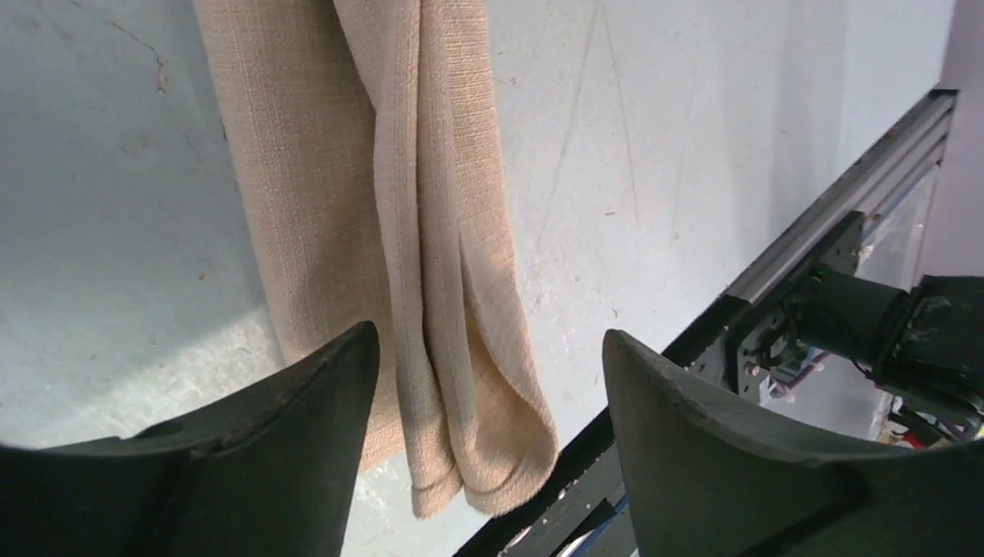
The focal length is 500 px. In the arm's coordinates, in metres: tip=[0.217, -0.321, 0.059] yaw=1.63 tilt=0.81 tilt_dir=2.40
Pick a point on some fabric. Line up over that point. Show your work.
Fabric: pixel (360, 115)
Spot straight below the gripper: (480, 334)
Error right in the image ≈ -0.016 m
Error up in the image ≈ 0.063 m
Image right, in the arm's axes = (cos(yaw), sin(yaw)) = (cos(1.63), sin(1.63)) = (-0.059, 0.998)
Image up, in the arm's axes = (-sin(yaw), cos(yaw)) = (-0.998, -0.059)
Move = error right × image right + error up × image up = -0.016 × (-0.059, 0.998) + 0.063 × (-0.998, -0.059) = (-0.062, -0.020) m
Goal = tip + move = (0.217, -0.321) + (-0.062, -0.020) = (0.155, -0.341) m
Distance to move = √((-0.062)² + (-0.020)²) = 0.065 m
Lined up already (within 0.02 m)? 0.065 ≥ 0.02, so no
